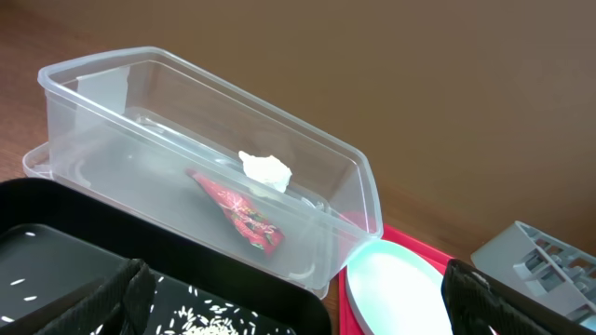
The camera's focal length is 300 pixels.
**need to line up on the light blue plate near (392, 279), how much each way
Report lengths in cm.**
right by 11.9 cm and down by 22.5 cm

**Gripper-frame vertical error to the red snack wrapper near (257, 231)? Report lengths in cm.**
down by 10.2 cm

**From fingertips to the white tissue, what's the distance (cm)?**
28.6 cm

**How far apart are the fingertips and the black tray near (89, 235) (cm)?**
22.7 cm

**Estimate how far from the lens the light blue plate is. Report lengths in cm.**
38.4 cm

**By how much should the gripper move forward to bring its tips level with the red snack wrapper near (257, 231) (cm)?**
15.3 cm

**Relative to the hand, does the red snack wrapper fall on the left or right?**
left

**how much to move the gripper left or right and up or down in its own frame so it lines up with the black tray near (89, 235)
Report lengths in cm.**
left by 17.0 cm and down by 8.5 cm

